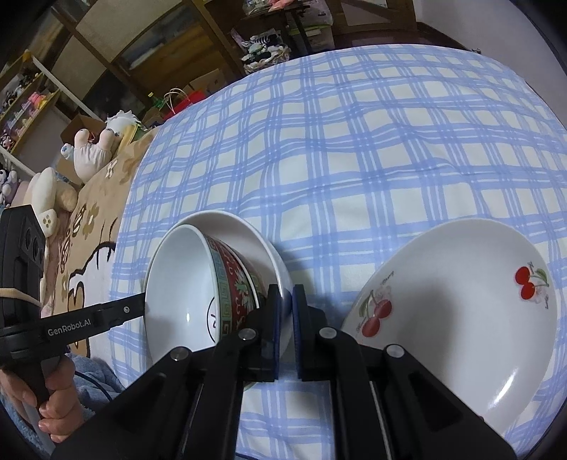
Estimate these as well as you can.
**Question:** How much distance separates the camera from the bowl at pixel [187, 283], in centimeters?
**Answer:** 16.5 cm.

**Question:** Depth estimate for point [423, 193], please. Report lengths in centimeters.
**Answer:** 15.1 cm.

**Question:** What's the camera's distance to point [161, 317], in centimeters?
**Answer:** 15.5 cm.

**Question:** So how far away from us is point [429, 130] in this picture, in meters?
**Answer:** 0.172 m.

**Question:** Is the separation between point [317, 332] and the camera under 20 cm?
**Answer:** Yes.

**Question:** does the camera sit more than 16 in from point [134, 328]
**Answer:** No.

